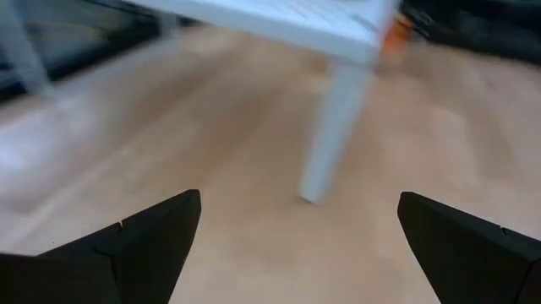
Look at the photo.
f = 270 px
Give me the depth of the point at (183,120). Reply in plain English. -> Looks like 29.5 cm.
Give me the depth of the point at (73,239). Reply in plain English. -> Looks like 18.5 cm.
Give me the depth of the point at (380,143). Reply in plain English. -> Looks like 30.3 cm.
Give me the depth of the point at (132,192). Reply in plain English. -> Looks like 21.9 cm.
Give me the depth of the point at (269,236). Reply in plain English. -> Looks like 20.3 cm.
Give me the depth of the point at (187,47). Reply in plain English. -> Looks like 43.4 cm.
